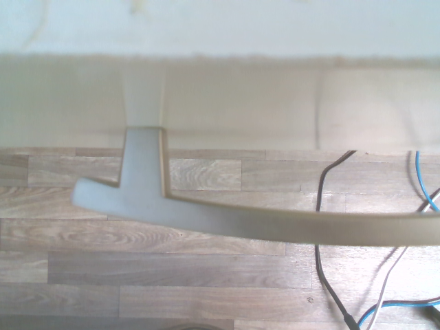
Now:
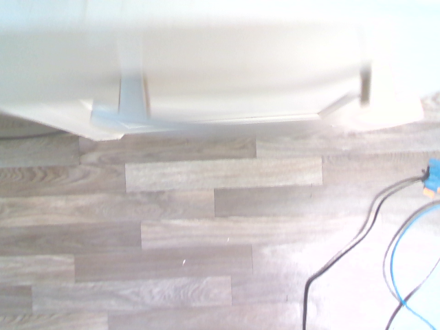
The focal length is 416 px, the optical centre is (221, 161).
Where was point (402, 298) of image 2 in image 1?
[428, 196]
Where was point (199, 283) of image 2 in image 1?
[207, 164]
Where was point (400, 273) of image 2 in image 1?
[426, 168]
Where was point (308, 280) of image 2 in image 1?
[325, 168]
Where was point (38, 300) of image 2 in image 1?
[36, 170]
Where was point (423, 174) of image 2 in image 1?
out of view
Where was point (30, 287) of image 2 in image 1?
[28, 155]
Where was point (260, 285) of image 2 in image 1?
[273, 171]
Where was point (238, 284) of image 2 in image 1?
[249, 168]
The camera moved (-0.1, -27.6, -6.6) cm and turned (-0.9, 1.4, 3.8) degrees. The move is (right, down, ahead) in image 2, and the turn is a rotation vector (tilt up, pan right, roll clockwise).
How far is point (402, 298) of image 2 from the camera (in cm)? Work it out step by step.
Same point in image 1: (428, 196)
Lens distortion: small
Without the rotation = (428, 196) rotated by (0.9, -1.4, -3.8) degrees = (417, 176)
Parallax in y = 176 - 298 = -122 px
Pixels from centre = 176 - 161 = 15 px
Depth = (focal length · move down - pixels from centre · move ahead) / parallax = (416 · (-27.6) - 15 · (-6.6)) / (-122) = (-11481.6 - (-99)) / (-122) = -11382.6 / (-122) = 93.3 cm
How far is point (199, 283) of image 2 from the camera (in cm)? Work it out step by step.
Same point in image 1: (207, 164)
Lens distortion: small
Without the rotation = (207, 164) rotated by (0.9, -1.4, -3.8) degrees = (197, 159)
Parallax in y = 159 - 283 = -124 px
Pixels from centre = 159 - 161 = -2 px
Depth = (focal length · move down - pixels from centre · move ahead) / parallax = (416 · (-27.6) - (-2) · (-6.6)) / (-124) = (-11481.6 - 13.2) / (-124) = -11494.8 / (-124) = 92.7 cm
